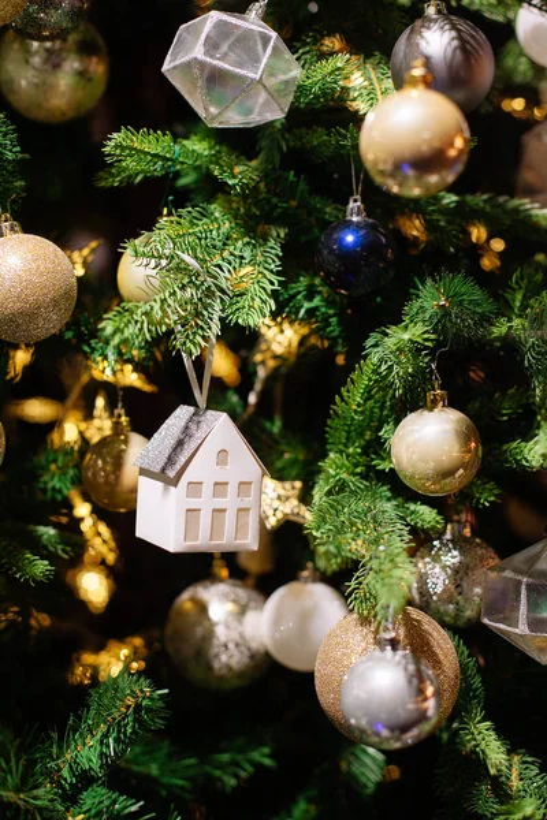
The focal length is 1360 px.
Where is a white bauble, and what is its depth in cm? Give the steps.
Position in the image: (300, 622)
Opposite edges: (279, 662), (322, 584)
Size in the image = √((322 - 279)² + (662 - 584)²) = 89 px
Actual size ≈ 5.9 cm
Distance from the camera = focal length · actual size / size in the image = 1360 · 5.9 / 89 = 90.2 cm
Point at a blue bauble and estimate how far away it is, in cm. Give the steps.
Position in the image: (356, 253)
Opposite edges: (353, 295), (357, 197)
Size in the image = √((357 - 353)² + (295 - 197)²) = 98 px
Actual size ≈ 5.9 cm
Distance from the camera = focal length · actual size / size in the image = 1360 · 5.9 / 98 = 81.9 cm
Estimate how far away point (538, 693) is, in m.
0.927
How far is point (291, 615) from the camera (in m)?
0.903
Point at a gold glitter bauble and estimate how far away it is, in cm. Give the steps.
Position in the image: (365, 643)
Opposite edges: (316, 670), (454, 649)
Size in the image = √((454 - 316)² + (670 - 649)²) = 140 px
Actual size ≈ 8.1 cm
Distance from the camera = focal length · actual size / size in the image = 1360 · 8.1 / 140 = 78.7 cm
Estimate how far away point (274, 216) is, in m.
0.873
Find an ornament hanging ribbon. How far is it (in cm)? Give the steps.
Position in the image: (209, 350)
Opposite edges: (190, 256), (203, 409)
Size in the image = √((203 - 190)² + (409 - 256)²) = 154 px
Actual size ≈ 9.3 cm
Distance from the camera = focal length · actual size / size in the image = 1360 · 9.3 / 154 = 82.1 cm
